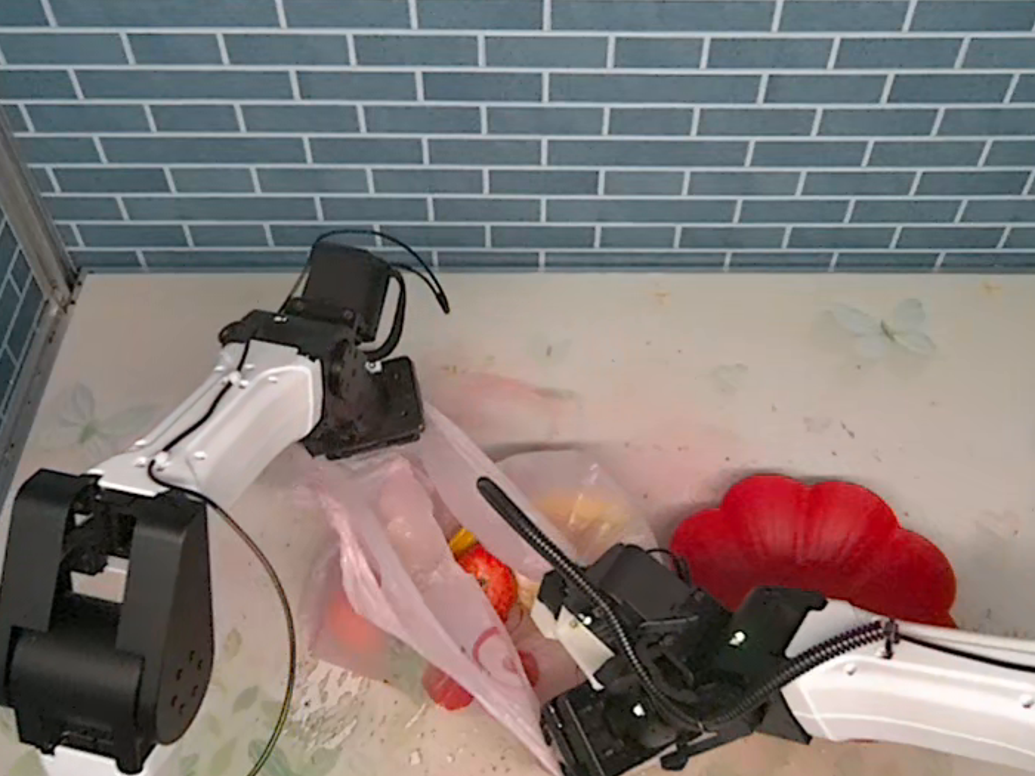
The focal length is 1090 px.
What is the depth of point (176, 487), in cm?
55.1
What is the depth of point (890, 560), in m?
0.960
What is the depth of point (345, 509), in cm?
80.6
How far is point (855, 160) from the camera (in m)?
1.155
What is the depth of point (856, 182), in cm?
117.5
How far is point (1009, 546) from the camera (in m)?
1.023
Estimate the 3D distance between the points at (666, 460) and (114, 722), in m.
0.648
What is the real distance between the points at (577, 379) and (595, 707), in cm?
45.4
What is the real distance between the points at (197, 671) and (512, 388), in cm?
61.2
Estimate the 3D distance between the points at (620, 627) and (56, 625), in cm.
31.8
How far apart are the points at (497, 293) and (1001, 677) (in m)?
0.791
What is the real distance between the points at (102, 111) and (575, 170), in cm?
48.8
